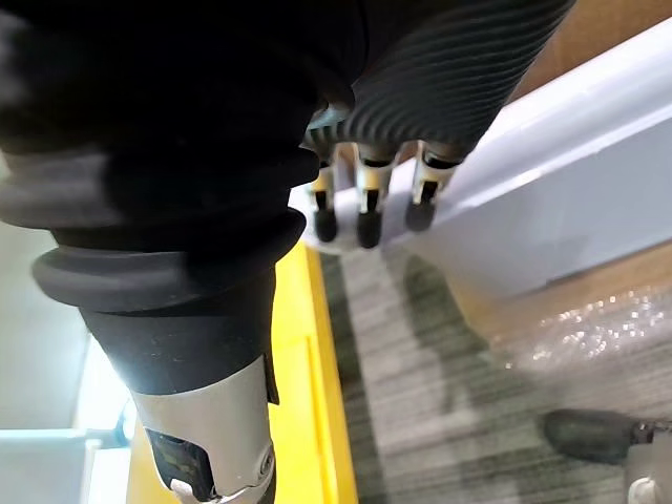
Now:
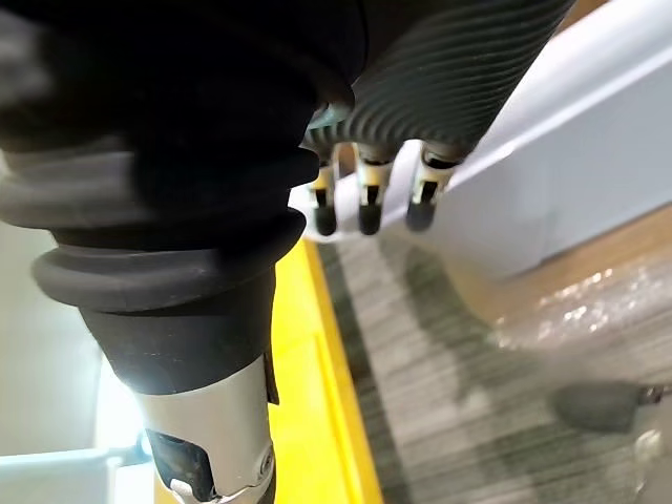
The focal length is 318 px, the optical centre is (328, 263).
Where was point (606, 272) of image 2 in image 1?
[610, 298]
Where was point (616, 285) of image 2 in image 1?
[619, 312]
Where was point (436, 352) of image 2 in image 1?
[428, 363]
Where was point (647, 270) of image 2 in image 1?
[651, 300]
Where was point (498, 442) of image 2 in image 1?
[482, 461]
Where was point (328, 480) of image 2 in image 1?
[306, 486]
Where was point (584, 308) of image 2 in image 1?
[583, 332]
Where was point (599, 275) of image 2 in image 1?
[602, 301]
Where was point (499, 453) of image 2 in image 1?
[482, 472]
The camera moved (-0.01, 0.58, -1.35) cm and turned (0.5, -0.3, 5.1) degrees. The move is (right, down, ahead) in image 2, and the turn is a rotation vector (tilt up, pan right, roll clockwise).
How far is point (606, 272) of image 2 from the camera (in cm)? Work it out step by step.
Same point in image 1: (610, 298)
Lens distortion: small
Corrected for the turn = (610, 298) rotated by (-0.5, 0.3, -5.1) degrees = (615, 276)
Parallax in x = 615 − 606 = 9 px, too small to triangulate
Depth ≈ 46.9 cm
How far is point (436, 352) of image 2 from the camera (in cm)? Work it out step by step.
Same point in image 1: (428, 363)
Lens distortion: small
Corrected for the turn = (428, 363) rotated by (-0.5, 0.3, -5.1) degrees = (439, 357)
Parallax in y = 357 − 352 = 5 px, too small to triangulate
Depth ≈ 57.2 cm
